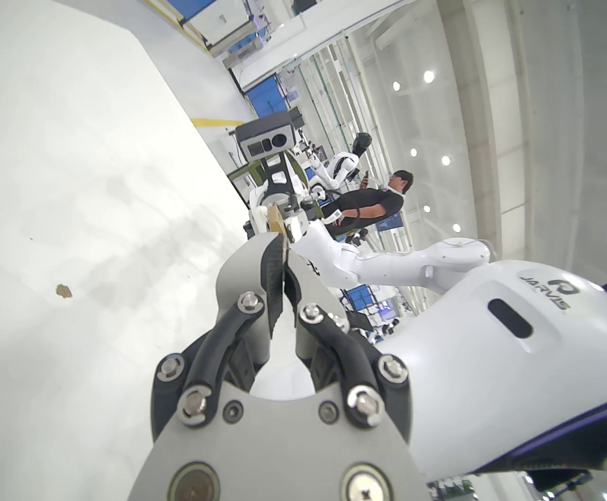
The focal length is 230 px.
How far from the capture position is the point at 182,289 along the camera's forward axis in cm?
33.4

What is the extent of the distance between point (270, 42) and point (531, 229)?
223.36 inches

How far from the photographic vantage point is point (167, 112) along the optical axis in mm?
504

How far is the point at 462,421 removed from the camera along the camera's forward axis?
0.874 feet

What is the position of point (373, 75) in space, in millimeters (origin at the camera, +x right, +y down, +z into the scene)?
(1776, -3665, 4490)

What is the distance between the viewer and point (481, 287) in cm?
34.2

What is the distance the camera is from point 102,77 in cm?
34.2

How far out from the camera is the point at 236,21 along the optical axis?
3.70 meters

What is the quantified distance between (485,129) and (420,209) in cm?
237.7

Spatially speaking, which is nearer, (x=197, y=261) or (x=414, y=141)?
(x=197, y=261)

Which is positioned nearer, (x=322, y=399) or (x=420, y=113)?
(x=322, y=399)

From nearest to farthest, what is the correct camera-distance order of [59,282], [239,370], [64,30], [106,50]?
[239,370] → [59,282] → [64,30] → [106,50]

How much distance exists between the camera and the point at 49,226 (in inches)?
7.88

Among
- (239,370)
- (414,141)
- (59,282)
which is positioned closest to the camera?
(239,370)

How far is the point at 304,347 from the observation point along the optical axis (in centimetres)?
9.2

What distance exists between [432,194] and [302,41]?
4.09 metres

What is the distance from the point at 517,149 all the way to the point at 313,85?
4.04m

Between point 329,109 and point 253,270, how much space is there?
6.07 metres

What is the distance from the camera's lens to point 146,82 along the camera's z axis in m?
0.47

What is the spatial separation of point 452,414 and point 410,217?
6.15 metres

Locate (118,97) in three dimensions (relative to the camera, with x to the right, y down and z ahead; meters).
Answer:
(-0.287, -0.265, 0.362)

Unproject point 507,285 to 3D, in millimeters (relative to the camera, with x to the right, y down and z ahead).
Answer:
(320, 47, 312)

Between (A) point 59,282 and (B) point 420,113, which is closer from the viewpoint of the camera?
(A) point 59,282
